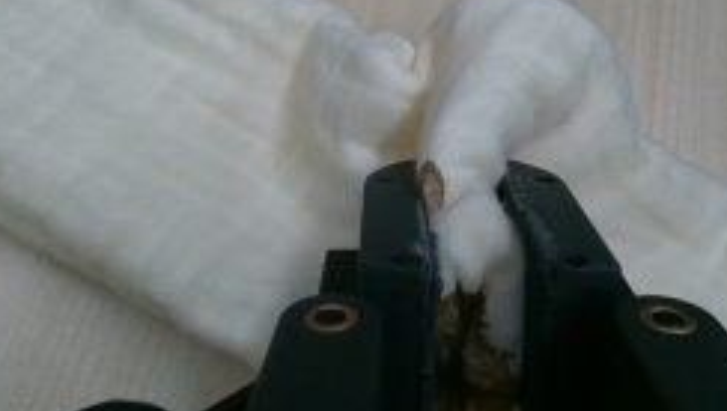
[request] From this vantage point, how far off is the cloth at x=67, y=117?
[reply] Measured from the camera, the cloth at x=67, y=117 is 116 millimeters away.
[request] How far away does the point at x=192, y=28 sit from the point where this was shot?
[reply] The picture puts the point at x=192, y=28 at a depth of 127 millimeters.
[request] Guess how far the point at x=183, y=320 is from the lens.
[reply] The camera sees the point at x=183, y=320 at a depth of 95 millimeters.
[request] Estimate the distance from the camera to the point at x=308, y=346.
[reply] The depth of the point at x=308, y=346 is 68 millimeters.
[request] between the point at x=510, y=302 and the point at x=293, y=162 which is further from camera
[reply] Looking at the point at x=510, y=302 and the point at x=293, y=162, the one further back is the point at x=293, y=162.
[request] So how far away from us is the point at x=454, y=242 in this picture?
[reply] The depth of the point at x=454, y=242 is 94 millimeters.
